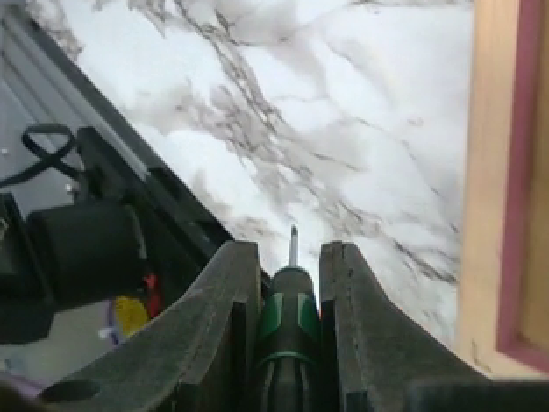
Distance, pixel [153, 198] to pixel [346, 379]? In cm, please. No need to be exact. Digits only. 36
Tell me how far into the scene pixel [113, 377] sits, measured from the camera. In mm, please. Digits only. 80
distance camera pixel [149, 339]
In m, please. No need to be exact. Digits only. 0.09
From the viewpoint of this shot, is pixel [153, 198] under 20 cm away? no
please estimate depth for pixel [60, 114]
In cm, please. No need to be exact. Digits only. 54
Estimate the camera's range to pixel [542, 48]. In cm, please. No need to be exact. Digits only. 18
